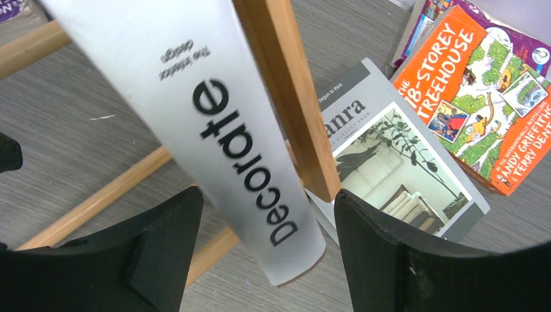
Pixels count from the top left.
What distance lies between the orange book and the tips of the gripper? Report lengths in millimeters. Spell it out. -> Three hundred thirteen millimetres
